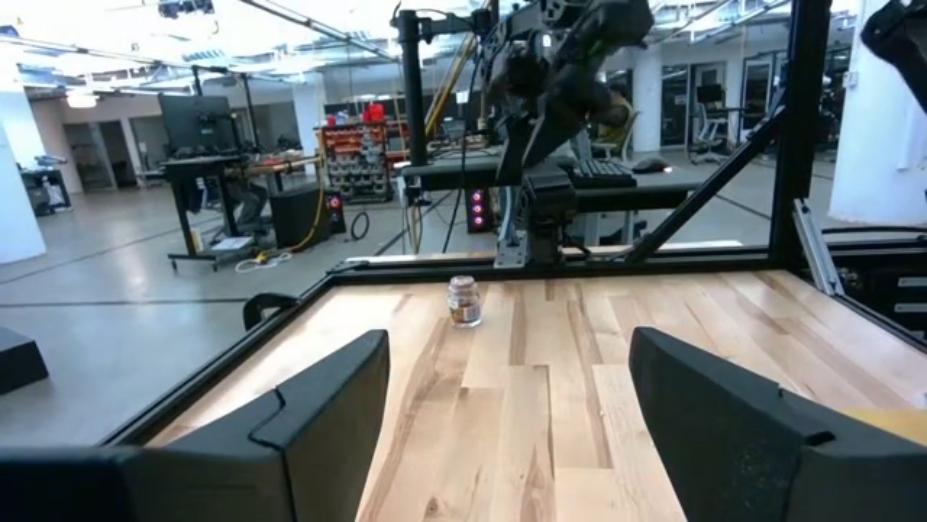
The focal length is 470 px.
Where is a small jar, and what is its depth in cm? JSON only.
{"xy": [464, 300], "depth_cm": 60.5}
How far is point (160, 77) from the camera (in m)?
5.217
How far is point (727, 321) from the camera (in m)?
0.560
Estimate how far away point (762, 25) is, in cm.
454.2
